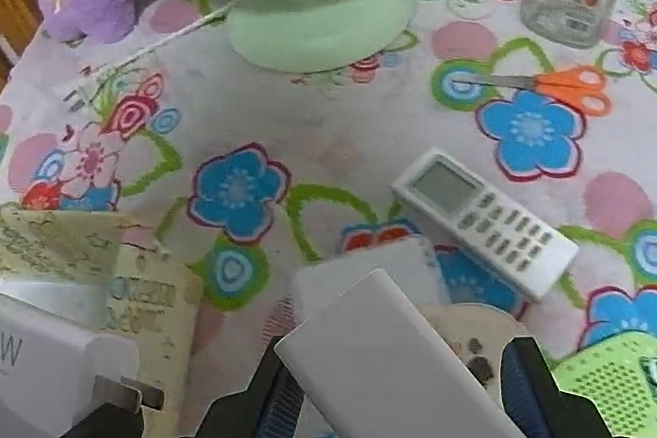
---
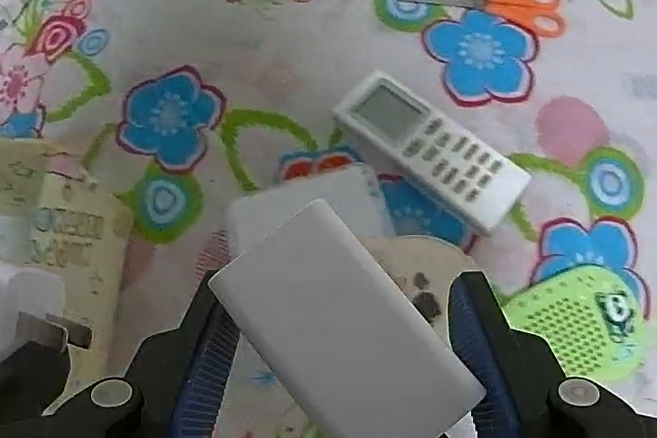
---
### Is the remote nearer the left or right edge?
right

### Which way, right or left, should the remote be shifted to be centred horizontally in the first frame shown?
left

